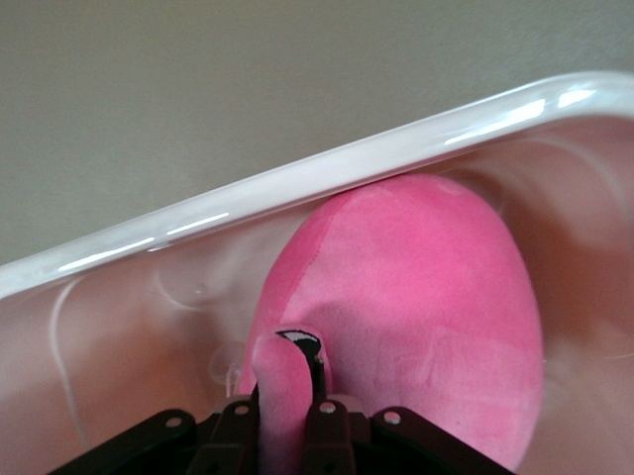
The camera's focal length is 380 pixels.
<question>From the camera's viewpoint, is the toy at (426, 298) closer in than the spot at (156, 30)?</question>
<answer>Yep</answer>
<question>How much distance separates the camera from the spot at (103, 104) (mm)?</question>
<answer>Around 279 millimetres</answer>
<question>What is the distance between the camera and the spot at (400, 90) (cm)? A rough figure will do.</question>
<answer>Around 25 centimetres</answer>
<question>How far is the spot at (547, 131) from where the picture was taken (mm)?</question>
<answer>Around 128 millimetres</answer>
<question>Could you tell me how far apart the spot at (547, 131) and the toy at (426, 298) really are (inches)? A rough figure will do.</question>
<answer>Around 3 inches</answer>
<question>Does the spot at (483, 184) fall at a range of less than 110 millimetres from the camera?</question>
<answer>Nope</answer>
